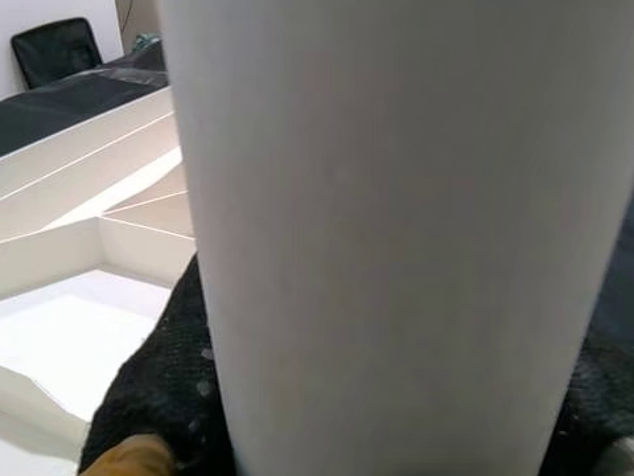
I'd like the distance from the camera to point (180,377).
5.9 cm

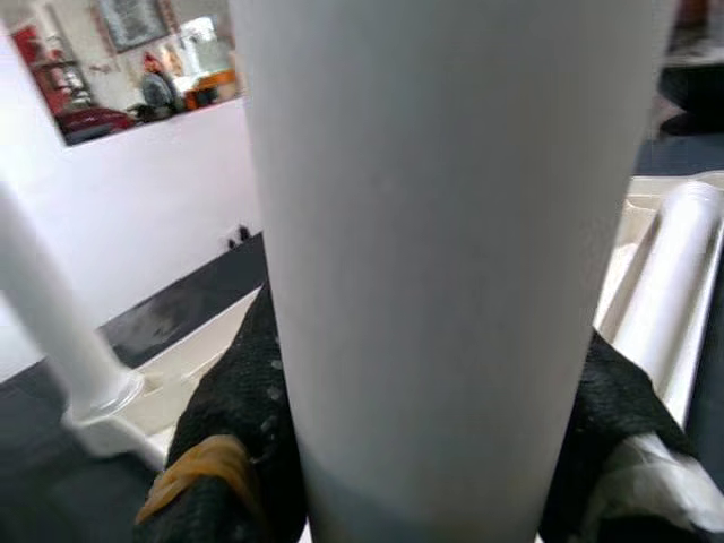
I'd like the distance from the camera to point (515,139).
4.2 cm

